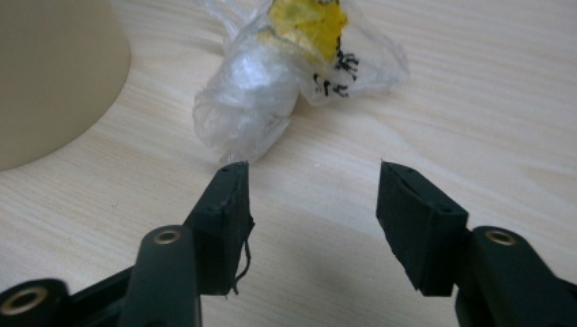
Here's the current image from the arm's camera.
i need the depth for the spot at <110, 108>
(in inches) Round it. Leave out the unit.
7
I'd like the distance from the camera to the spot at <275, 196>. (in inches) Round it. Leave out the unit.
6
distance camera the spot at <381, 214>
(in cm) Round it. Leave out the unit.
10
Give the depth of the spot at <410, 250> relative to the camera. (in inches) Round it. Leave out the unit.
3
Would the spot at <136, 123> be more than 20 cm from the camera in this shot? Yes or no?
no
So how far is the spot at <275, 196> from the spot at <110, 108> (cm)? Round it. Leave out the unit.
11
